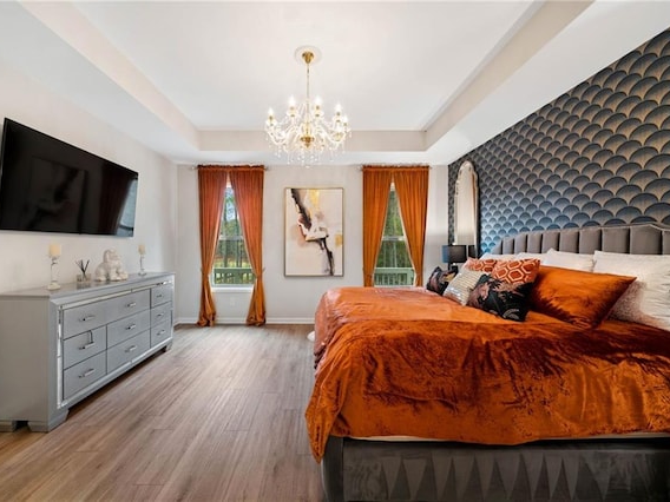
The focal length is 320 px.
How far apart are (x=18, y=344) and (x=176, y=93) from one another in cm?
268

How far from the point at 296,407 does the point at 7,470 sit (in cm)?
169

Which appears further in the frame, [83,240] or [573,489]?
[83,240]

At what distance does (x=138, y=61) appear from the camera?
108 inches

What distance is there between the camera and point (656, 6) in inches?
70.5

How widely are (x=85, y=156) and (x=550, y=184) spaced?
4309 mm

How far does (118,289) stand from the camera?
2.82 metres

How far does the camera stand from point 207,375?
3.05 metres

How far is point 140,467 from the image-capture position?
69.0 inches

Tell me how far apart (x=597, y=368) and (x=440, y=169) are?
425 cm

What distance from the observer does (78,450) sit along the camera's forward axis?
1.88m

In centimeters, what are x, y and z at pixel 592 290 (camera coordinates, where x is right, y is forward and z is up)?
(148, 188, -23)

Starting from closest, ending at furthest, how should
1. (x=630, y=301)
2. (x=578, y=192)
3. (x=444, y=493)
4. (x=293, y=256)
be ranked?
(x=444, y=493), (x=630, y=301), (x=578, y=192), (x=293, y=256)

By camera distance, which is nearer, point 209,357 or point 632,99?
point 632,99

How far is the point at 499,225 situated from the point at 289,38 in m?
2.99

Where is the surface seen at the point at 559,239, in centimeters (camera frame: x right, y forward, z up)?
(192, 278, 10)

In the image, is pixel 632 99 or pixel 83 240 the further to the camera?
pixel 83 240

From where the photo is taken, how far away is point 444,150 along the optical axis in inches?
174

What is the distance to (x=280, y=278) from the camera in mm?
5178

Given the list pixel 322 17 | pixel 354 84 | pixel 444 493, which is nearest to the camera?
pixel 444 493

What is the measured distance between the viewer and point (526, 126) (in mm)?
3287

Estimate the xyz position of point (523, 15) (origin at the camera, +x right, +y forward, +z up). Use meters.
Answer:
(1.32, 2.28, 1.65)

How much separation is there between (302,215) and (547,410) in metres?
4.19
